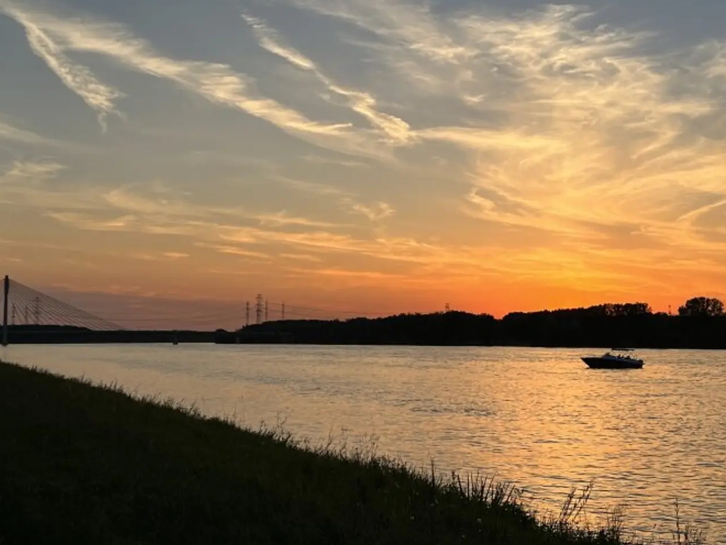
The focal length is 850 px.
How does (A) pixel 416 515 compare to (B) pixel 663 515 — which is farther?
(B) pixel 663 515

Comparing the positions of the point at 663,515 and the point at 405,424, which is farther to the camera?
the point at 405,424

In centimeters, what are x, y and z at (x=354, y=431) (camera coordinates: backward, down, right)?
(-4941, 922, -51)

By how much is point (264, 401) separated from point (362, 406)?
8.55 m

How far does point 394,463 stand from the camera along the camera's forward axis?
94.2 feet

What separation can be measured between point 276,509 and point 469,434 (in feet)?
123

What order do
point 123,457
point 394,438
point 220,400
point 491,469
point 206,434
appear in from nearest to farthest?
point 123,457 < point 206,434 < point 491,469 < point 394,438 < point 220,400

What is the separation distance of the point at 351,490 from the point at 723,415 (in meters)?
61.4

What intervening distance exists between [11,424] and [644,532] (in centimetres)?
1863

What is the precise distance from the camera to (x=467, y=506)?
18.9m

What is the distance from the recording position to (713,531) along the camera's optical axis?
2595cm

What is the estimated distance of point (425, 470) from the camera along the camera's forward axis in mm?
33843

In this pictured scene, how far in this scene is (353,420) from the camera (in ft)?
183

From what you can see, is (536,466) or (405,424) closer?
(536,466)

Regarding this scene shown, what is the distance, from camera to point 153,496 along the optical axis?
632 inches

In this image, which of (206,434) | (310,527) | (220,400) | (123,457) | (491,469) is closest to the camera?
(310,527)

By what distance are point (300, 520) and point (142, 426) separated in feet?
45.9

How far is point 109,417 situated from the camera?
28.9 metres

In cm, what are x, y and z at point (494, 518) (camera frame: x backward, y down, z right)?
(-1754, 507, 272)

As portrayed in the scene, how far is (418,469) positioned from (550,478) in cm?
578

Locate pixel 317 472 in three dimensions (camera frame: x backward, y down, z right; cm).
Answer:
(-2132, 501, -114)

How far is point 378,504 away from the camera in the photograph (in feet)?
56.9

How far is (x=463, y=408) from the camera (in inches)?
2804
